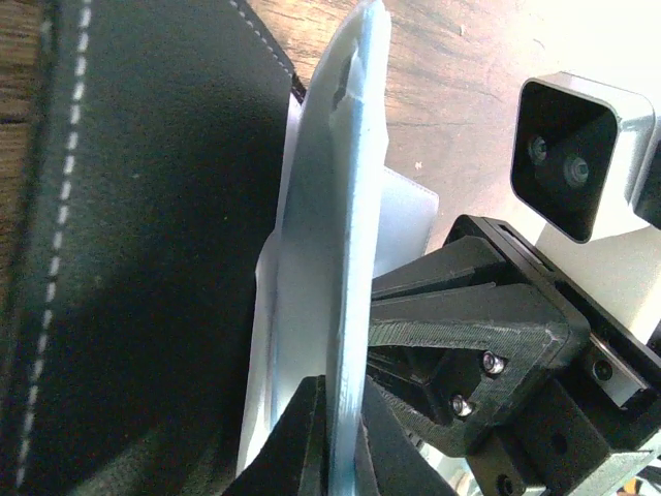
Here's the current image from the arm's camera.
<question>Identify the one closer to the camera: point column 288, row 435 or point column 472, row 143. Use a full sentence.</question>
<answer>Depth-wise, of point column 288, row 435 and point column 472, row 143, the nearer is point column 288, row 435.</answer>
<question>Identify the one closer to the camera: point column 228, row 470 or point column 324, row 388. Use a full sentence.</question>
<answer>Depth-wise, of point column 228, row 470 and point column 324, row 388, the nearer is point column 324, row 388.</answer>
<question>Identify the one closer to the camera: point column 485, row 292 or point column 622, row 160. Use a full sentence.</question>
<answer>Depth-wise, of point column 485, row 292 and point column 622, row 160, the nearer is point column 622, row 160.</answer>
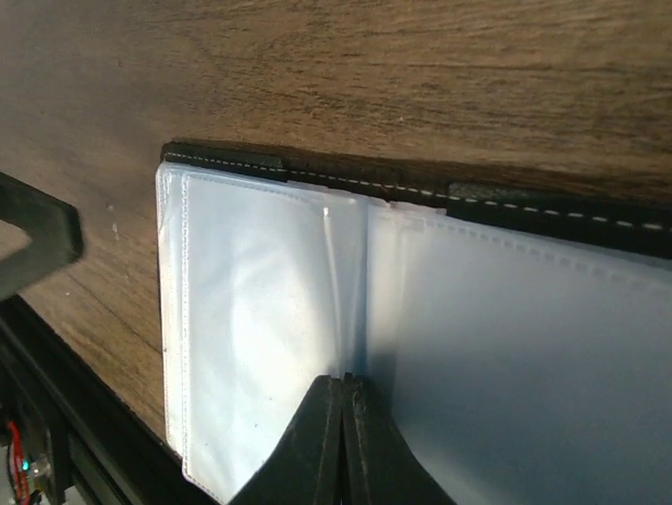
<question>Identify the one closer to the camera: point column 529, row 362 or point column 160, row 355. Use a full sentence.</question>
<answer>Depth-wise, of point column 529, row 362 and point column 160, row 355, the nearer is point column 529, row 362.</answer>
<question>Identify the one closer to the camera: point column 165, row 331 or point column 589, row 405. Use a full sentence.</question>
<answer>Depth-wise, of point column 165, row 331 and point column 589, row 405, the nearer is point column 589, row 405.</answer>
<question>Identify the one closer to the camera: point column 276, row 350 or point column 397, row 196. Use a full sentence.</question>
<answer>Depth-wise, of point column 276, row 350 and point column 397, row 196, the nearer is point column 397, row 196.</answer>
